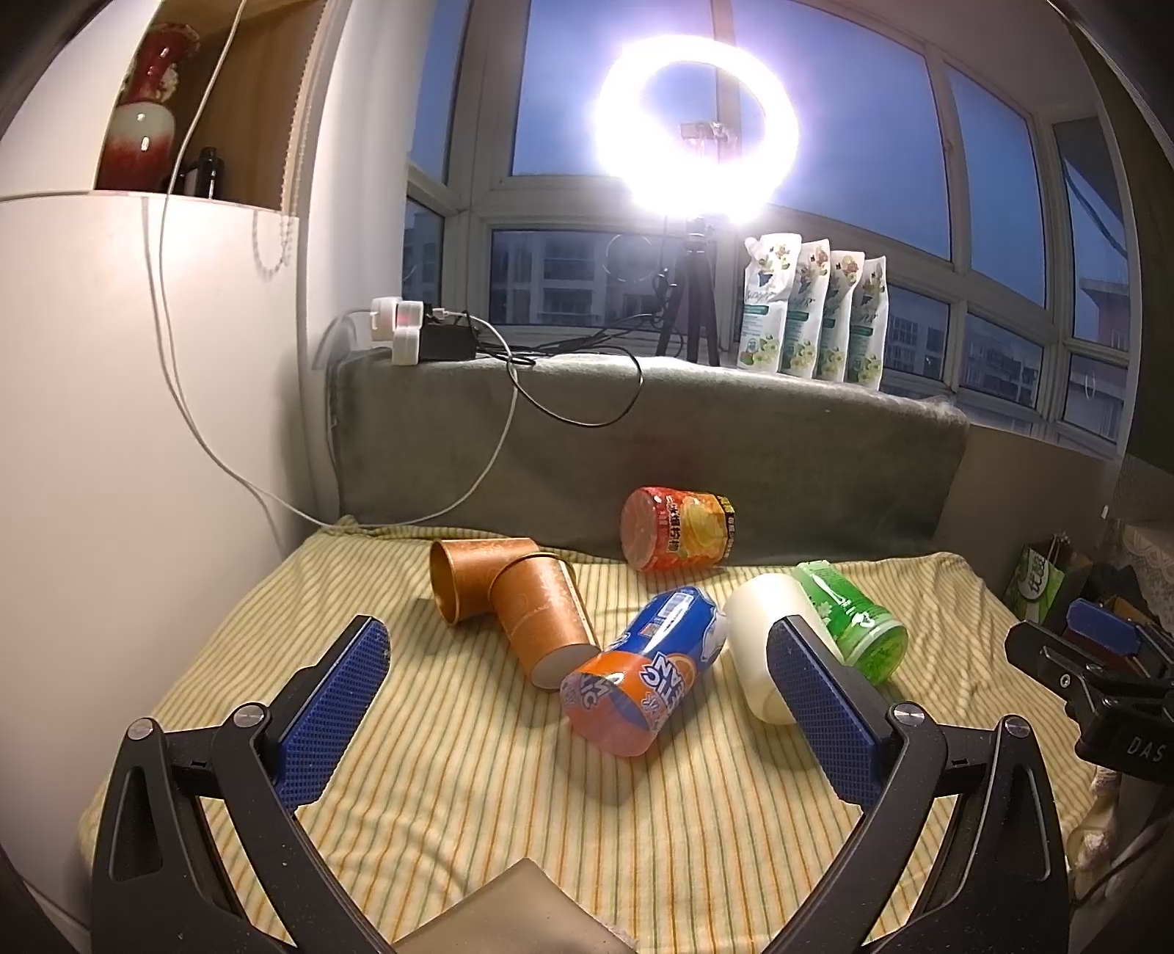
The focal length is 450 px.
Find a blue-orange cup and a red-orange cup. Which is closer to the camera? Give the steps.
Blue-orange cup: at (646, 671), depth ≈ 23.6 cm
Red-orange cup: at (676, 529), depth ≈ 40.7 cm
Depths: 23.6 < 40.7
Closer to the camera: blue-orange cup
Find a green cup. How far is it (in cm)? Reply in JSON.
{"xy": [850, 616], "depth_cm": 28.4}
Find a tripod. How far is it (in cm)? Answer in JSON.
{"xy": [693, 139], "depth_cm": 50.0}
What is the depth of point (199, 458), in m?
0.317
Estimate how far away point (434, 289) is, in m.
1.057
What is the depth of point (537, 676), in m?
0.275
